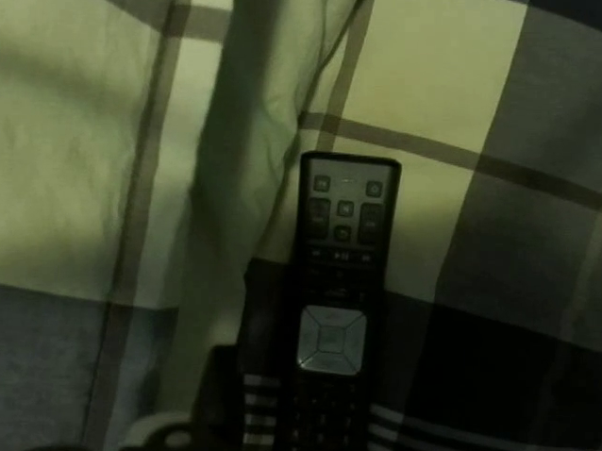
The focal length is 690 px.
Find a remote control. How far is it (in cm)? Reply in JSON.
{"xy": [337, 311], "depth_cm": 35.2}
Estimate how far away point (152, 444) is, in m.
0.11
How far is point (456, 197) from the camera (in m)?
0.35
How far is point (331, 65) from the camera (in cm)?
34.0
